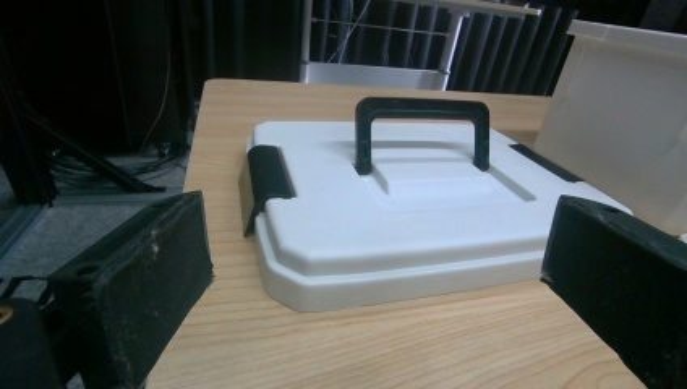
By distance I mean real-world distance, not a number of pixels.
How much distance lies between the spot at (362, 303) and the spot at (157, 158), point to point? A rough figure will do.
roughly 1680mm

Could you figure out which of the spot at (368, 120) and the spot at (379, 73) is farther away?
the spot at (379, 73)

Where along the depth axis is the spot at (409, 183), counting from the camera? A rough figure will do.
roughly 228mm

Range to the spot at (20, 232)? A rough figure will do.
roughly 1086mm

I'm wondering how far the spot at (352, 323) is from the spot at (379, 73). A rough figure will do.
roughly 1782mm

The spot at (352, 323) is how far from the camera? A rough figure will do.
roughly 160mm

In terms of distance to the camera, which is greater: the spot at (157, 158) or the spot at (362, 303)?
the spot at (157, 158)

